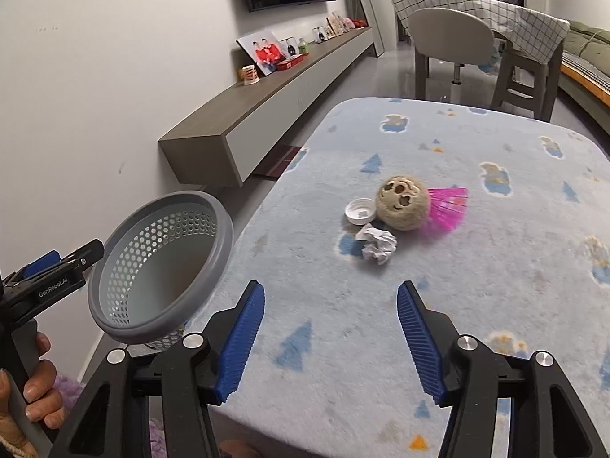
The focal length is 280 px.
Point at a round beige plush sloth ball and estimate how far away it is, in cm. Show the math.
Location: (402, 196)
Opposite edges: (375, 203), (430, 203)
Size in the image = 430 - 375 = 55 px
Real size: about 6.5 cm
Distance from the camera = focal length * real size / size in the image = 280 * 6.5 / 55 = 33.1 cm
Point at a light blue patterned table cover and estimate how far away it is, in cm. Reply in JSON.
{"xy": [552, 263], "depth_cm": 25.8}
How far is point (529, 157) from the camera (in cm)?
40.8
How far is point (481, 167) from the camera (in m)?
0.400
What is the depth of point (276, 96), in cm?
97.9
